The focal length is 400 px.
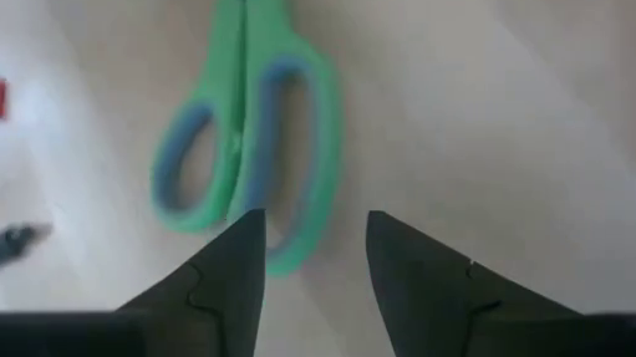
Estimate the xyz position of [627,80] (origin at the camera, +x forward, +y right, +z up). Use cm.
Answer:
(10.6, 7.7, 2.5)

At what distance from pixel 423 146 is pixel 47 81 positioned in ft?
0.586

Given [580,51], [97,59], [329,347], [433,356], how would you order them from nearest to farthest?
[433,356], [580,51], [329,347], [97,59]

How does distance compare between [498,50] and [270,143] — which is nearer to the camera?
[498,50]

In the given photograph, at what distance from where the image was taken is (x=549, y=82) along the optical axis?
11.1 cm

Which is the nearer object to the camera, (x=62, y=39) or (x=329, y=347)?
(x=329, y=347)

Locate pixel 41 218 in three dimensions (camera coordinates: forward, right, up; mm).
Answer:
(182, -132, -19)

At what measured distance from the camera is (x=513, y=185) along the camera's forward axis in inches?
4.47

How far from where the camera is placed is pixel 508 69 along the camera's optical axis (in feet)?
0.377

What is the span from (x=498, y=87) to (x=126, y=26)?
14.9 cm

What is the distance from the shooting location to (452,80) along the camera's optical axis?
12.0 centimetres

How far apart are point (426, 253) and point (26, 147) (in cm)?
20.0

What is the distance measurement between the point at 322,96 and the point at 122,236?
10.3 cm

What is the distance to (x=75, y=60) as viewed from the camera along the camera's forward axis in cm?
17.8

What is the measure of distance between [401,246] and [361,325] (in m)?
0.052

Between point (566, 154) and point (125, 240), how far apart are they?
0.157 metres

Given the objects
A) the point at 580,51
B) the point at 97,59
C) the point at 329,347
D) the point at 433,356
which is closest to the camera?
the point at 433,356

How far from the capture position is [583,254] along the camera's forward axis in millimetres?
108

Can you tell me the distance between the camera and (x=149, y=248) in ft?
0.516

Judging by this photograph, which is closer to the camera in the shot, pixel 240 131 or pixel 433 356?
pixel 433 356

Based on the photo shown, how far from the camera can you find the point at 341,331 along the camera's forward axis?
0.422 ft

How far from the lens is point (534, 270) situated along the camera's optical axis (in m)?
0.111

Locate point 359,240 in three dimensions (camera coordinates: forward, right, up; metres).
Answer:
(0.128, 0.012, -0.019)
